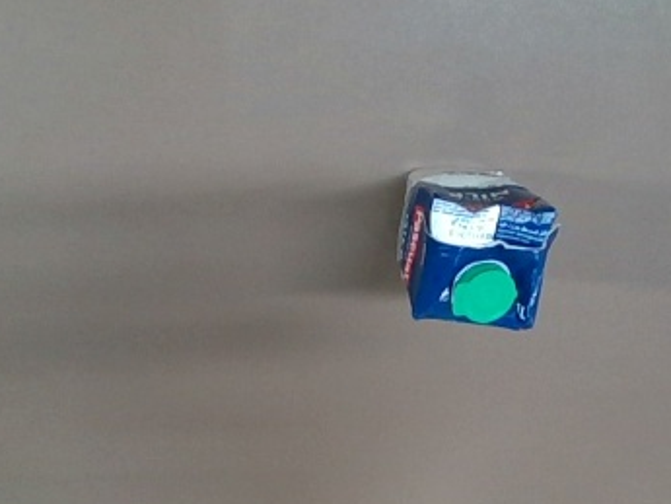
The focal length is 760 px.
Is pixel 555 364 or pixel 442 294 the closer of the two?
pixel 442 294

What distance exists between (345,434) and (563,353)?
19.3 cm

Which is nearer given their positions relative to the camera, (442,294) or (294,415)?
(442,294)

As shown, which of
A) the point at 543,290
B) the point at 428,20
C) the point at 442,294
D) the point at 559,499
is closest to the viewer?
the point at 442,294

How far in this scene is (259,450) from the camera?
0.64 m

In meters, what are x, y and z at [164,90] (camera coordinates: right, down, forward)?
(-0.127, -0.119, 0.574)

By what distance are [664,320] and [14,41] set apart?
541 mm

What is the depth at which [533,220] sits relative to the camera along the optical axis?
380 millimetres

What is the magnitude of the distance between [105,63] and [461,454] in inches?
16.55

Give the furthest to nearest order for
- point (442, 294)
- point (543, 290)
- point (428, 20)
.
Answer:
point (543, 290) → point (428, 20) → point (442, 294)

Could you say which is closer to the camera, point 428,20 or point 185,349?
point 428,20

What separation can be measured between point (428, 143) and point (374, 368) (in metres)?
0.19

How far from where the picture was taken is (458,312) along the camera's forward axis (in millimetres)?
390

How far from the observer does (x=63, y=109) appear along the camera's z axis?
58.1cm

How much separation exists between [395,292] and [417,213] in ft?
0.55

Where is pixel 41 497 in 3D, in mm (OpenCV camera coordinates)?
(-263, 220, 661)

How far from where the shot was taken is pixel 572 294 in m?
0.59

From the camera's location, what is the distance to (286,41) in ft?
1.84

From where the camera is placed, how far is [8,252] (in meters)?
0.61

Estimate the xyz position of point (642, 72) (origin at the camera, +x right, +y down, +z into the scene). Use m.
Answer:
(0.223, -0.129, 0.551)

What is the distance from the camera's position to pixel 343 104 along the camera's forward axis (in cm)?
56.9

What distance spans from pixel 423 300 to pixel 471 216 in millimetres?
53

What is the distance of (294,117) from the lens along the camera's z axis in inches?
22.55
